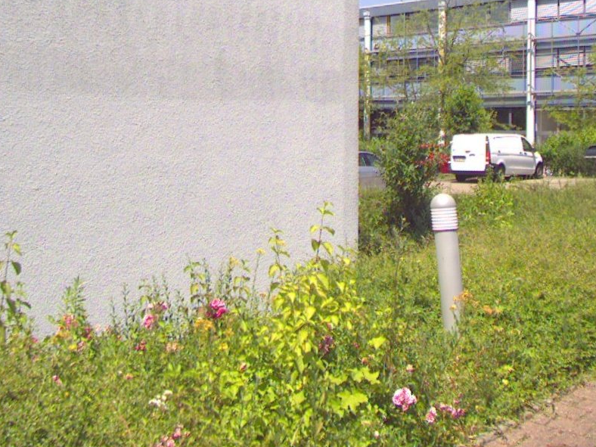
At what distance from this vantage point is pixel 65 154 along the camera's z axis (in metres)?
7.17

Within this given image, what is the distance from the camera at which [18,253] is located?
6.89 m

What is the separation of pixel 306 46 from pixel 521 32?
3952 cm

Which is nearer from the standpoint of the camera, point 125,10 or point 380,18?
point 125,10

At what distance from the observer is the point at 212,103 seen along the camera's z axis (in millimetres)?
8409

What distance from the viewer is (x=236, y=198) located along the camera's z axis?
8797mm

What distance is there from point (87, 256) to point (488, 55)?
34.4 m

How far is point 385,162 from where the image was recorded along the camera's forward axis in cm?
1639

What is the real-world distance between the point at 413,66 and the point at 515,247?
37.0 m

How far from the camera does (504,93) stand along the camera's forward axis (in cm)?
4658

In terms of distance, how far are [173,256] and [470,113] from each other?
2617 centimetres

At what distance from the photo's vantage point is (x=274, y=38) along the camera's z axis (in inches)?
356

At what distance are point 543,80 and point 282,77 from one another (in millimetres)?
39253

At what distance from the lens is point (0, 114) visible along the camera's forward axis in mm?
6648

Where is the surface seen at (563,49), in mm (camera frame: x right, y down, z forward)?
(15444, -9848, 44148)

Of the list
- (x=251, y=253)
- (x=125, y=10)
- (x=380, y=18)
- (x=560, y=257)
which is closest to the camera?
(x=560, y=257)

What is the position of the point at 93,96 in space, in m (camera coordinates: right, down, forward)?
(-2.04, -1.22, 7.29)

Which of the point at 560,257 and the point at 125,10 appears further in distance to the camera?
the point at 125,10

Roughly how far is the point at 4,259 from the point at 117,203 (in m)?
1.29

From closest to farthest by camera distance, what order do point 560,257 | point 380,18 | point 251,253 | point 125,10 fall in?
1. point 560,257
2. point 125,10
3. point 251,253
4. point 380,18

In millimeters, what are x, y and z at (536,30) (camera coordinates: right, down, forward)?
(14073, -11038, 44440)

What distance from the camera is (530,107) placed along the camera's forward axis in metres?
45.1
